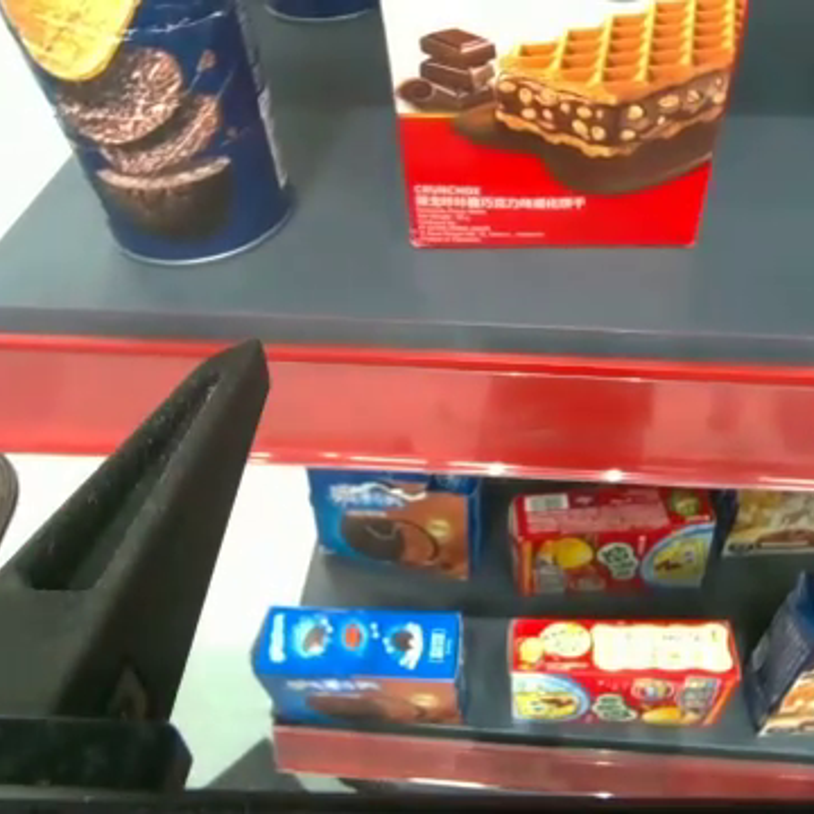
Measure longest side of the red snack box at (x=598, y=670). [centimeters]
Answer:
14.6 centimeters.
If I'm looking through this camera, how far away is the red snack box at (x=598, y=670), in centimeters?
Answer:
47.7 centimeters.
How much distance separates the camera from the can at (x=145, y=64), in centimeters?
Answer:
20.4 centimeters.
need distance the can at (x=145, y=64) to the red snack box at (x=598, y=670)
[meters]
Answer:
0.412 meters.
